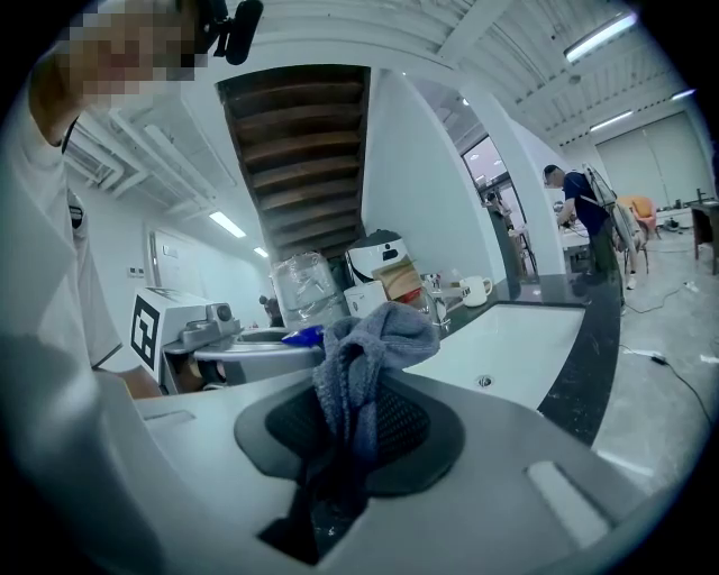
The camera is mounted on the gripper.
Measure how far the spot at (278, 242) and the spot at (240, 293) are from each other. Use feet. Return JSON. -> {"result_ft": 7.0}
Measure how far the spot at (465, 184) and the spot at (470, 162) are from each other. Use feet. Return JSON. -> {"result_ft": 22.5}
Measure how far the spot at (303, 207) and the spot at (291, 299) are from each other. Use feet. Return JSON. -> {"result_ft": 3.9}
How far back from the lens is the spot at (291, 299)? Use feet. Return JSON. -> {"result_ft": 4.5}
